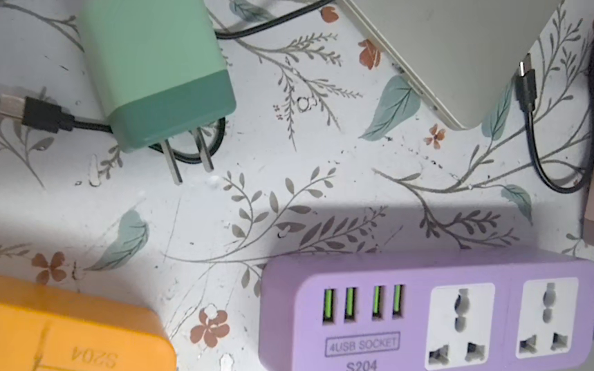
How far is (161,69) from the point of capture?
0.150m

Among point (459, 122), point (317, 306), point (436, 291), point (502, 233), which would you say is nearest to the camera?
point (317, 306)

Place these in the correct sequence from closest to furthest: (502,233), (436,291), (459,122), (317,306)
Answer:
(317,306) → (436,291) → (459,122) → (502,233)

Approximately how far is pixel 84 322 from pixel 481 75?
7.27 inches

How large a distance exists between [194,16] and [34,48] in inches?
2.18

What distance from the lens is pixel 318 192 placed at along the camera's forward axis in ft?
0.649

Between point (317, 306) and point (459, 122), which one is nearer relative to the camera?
point (317, 306)

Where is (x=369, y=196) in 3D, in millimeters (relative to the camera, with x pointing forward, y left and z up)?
(208, -29, -5)

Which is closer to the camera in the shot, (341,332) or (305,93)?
(341,332)

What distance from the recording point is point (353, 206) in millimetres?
205

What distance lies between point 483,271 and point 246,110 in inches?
4.51

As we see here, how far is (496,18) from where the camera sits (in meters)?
0.218

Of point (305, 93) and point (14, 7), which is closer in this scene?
point (14, 7)

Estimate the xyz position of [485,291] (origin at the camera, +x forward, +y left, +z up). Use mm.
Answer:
(201, -75, -42)

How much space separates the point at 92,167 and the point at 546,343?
204 mm

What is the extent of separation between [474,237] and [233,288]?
4.73 inches

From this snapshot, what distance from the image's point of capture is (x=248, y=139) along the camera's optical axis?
184mm

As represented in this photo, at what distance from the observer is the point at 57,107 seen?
0.494 feet

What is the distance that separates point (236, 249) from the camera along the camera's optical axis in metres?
0.183

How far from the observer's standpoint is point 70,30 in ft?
0.510

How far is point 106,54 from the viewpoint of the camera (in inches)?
5.76

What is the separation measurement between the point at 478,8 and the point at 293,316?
0.142 m

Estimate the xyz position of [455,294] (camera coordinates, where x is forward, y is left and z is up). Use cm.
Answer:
(19.5, -6.2, -4.2)
